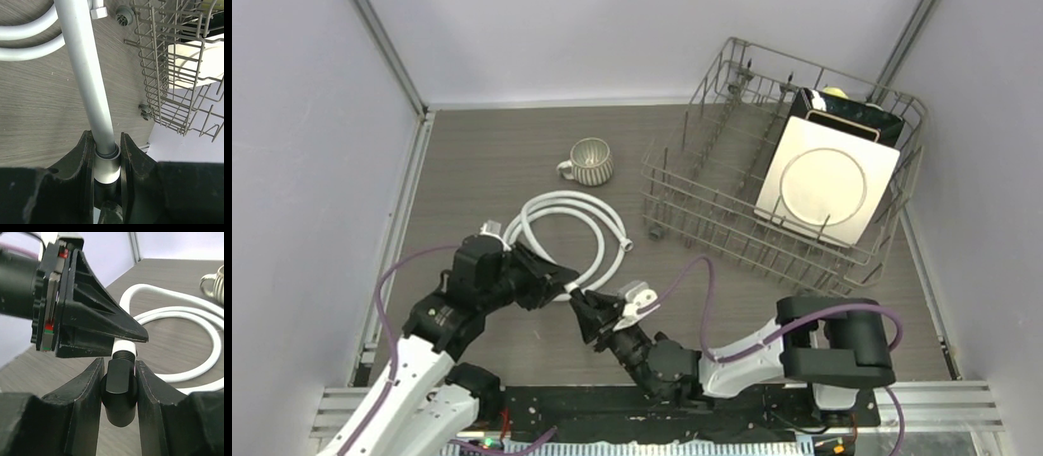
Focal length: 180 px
The distance separating the black fitting at (119, 390) from the fingertips is 1.5 inches.
